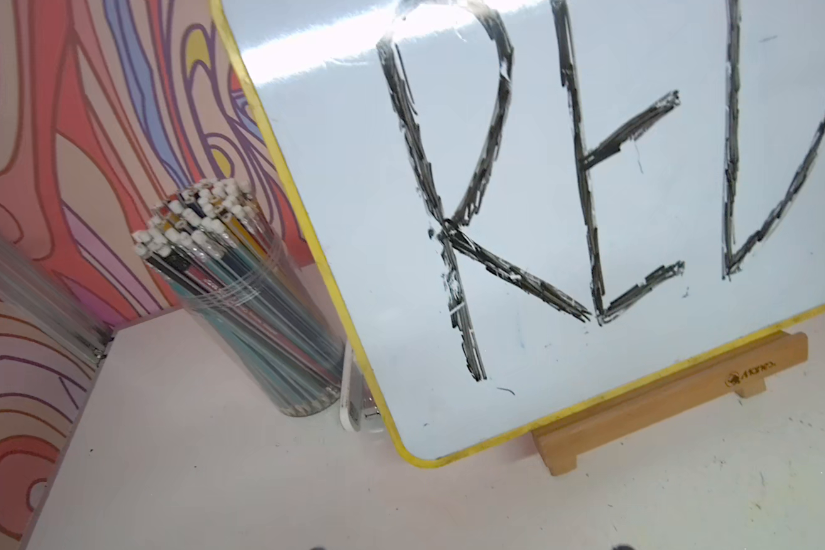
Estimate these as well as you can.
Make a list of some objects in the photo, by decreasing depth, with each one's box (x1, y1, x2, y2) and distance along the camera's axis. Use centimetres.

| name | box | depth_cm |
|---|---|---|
| clear pencil cup | [181, 268, 344, 417] | 31.7 |
| wooden stand | [532, 332, 808, 476] | 27.4 |

